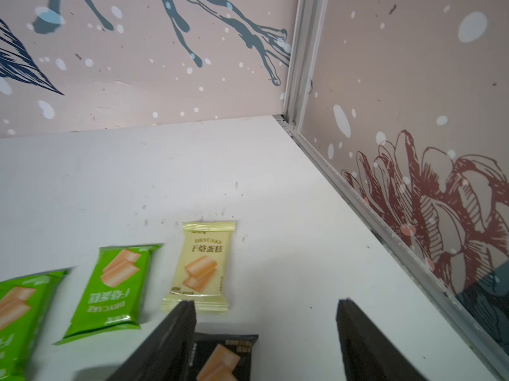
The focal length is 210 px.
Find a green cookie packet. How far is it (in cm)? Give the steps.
Position in the image: (107, 311)
Edge pixels: (87, 284), (139, 309)
Apparent size = √((139 - 87)² + (309 - 284)²) = 58 px
True size ≈ 4.8 cm
Depth = focal length × true size / apparent size = 210 × 4.8 / 58 = 17.4 cm
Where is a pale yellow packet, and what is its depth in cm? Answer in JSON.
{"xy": [200, 267], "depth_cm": 19.7}
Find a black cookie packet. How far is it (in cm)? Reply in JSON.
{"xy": [221, 359], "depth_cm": 15.4}
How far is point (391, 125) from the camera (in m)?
0.317
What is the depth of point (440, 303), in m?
0.261
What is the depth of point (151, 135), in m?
0.371
